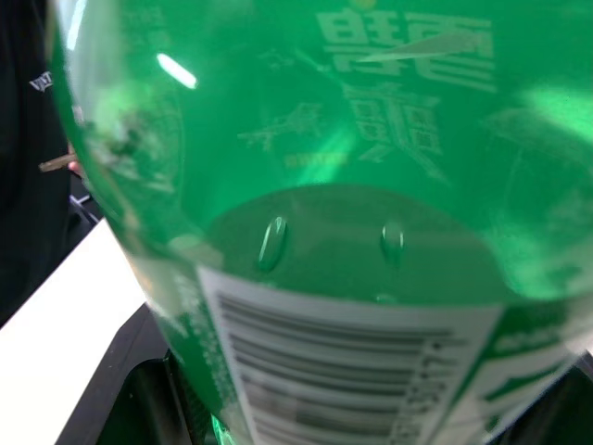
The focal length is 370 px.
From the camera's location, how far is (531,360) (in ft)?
0.14

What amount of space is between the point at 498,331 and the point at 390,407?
1.8 cm

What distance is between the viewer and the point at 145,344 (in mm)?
65

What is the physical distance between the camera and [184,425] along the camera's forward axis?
0.232 ft

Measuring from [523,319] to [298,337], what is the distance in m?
0.03

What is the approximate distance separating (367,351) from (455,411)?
0.02 metres

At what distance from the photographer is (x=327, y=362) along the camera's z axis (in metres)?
0.04

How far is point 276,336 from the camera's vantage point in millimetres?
45

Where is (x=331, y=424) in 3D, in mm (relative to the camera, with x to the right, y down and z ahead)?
(6, 34, 61)

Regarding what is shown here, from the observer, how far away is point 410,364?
1.62 inches

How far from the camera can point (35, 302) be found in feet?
0.89

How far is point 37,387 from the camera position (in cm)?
21.7

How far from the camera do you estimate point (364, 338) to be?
40mm

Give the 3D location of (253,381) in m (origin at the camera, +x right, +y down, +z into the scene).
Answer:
(-0.007, 0.024, 0.056)

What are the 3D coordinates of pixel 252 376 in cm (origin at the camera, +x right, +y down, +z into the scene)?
(-0.7, 2.3, 5.5)
